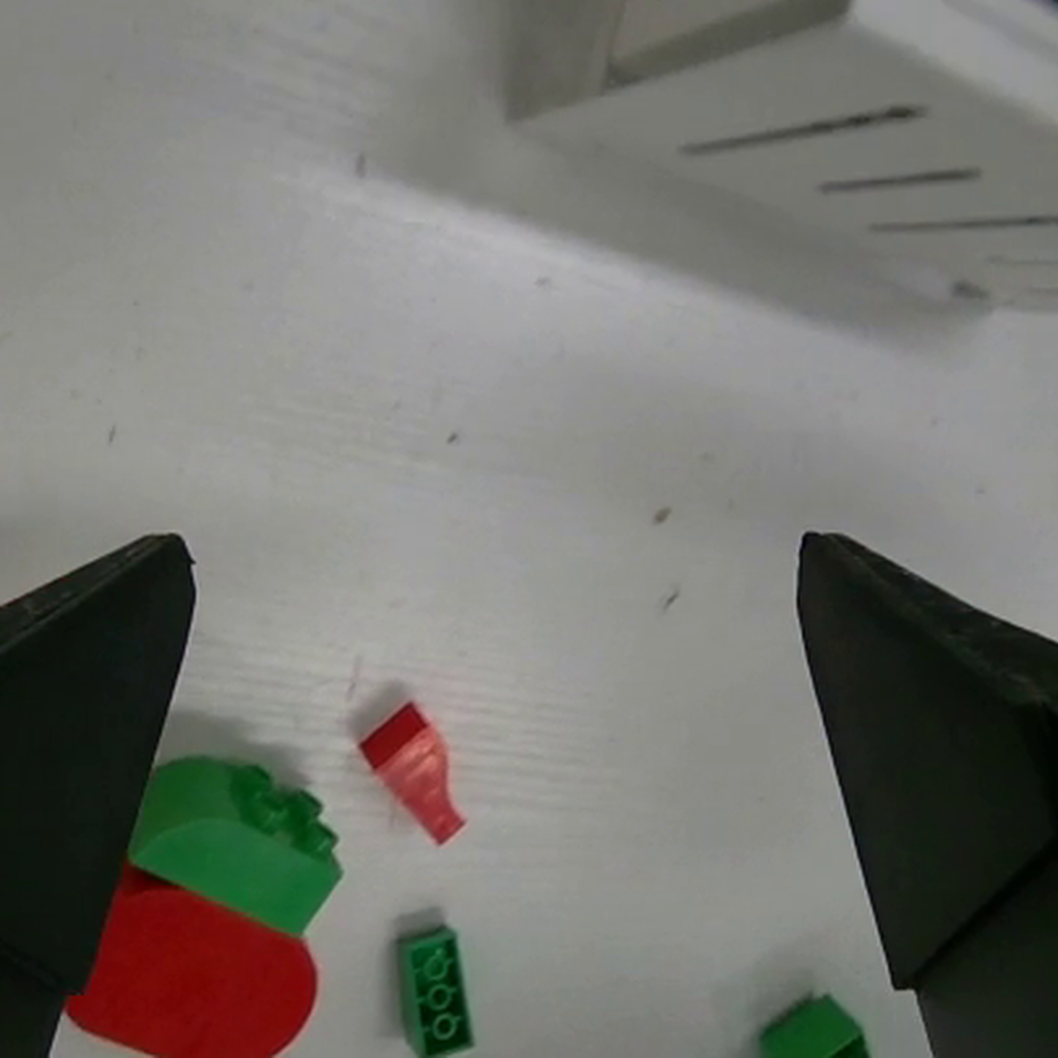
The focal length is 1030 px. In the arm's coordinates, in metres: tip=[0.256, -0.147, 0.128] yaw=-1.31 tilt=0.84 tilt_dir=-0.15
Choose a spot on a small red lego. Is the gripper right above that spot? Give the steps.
Small red lego: at (406, 751)
Spot straight below the gripper: (311, 452)
Offset right in the picture ≈ 0.020 m
Offset up in the picture ≈ -0.080 m
Picture right, in the arm's axes = (cos(yaw), sin(yaw)) = (cos(-1.31), sin(-1.31)) = (0.258, -0.966)
Picture up, in the arm's axes = (-sin(yaw), cos(yaw)) = (0.966, 0.258)
Move = offset right × picture right + offset up × picture up = 0.020 × (0.258, -0.966) + (-0.080) × (0.966, 0.258) = (-0.072, -0.040) m
New position = tip + move = (0.256, -0.147) + (-0.072, -0.040) = (0.184, -0.187) m
Distance to move = √((-0.072)² + (-0.040)²) = 0.082 m
Lined up (within 0.02 m)? 0.082 ≥ 0.02, so no
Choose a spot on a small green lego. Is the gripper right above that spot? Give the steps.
Small green lego: at (220, 834)
Spot straight below the gripper: (311, 452)
Offset right in the picture ≈ -0.029 m
Offset up in the picture ≈ -0.083 m
Picture right, in the arm's axes = (cos(yaw), sin(yaw)) = (cos(-1.31), sin(-1.31)) = (0.258, -0.966)
Picture up, in the arm's axes = (-sin(yaw), cos(yaw)) = (0.966, 0.258)
Move = offset right × picture right + offset up × picture up = -0.029 × (0.258, -0.966) + (-0.083) × (0.966, 0.258) = (-0.088, 0.007) m
New position = tip + move = (0.256, -0.147) + (-0.088, 0.007) = (0.168, -0.140) m
Distance to move = √((-0.088)² + 0.007²) = 0.088 m
Lined up (within 0.02 m)? 0.088 ≥ 0.02, so no
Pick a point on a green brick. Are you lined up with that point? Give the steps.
Green brick: at (813, 1020)
Spot straight below the gripper: (311, 452)
Offset right in the picture ≈ 0.169 m
Offset up in the picture ≈ -0.212 m
Picture right, in the arm's axes = (cos(yaw), sin(yaw)) = (cos(-1.31), sin(-1.31)) = (0.258, -0.966)
Picture up, in the arm's axes = (-sin(yaw), cos(yaw)) = (0.966, 0.258)
Move = offset right × picture right + offset up × picture up = 0.169 × (0.258, -0.966) + (-0.212) × (0.966, 0.258) = (-0.161, -0.218) m
New position = tip + move = (0.256, -0.147) + (-0.161, -0.218) = (0.095, -0.365) m
Distance to move = √((-0.161)² + (-0.218)²) = 0.271 m
Lined up (within 0.02 m)? 0.271 ≥ 0.02, so no
